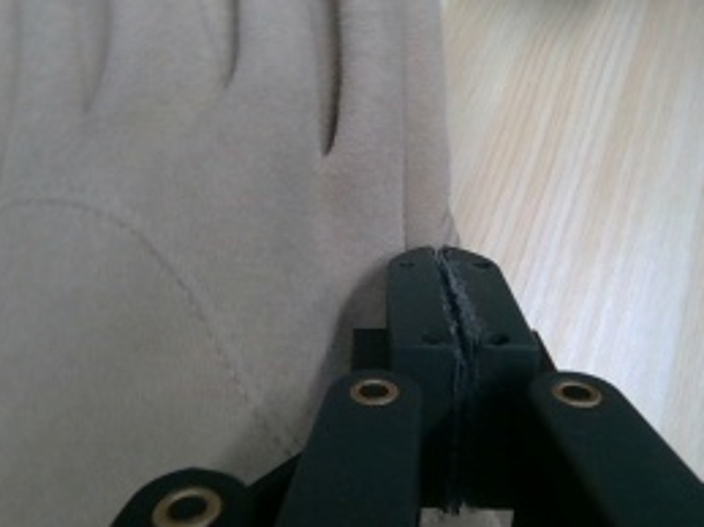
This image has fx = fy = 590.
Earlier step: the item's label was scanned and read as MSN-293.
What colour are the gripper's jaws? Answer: The gripper's jaws are black.
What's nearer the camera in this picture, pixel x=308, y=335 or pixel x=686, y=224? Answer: pixel x=308, y=335
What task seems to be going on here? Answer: Gripping the edge of a piece of soft fabric
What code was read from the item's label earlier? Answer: MSN-293
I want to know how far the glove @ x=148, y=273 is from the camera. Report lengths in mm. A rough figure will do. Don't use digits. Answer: one hundred millimetres
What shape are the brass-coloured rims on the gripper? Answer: Round rings
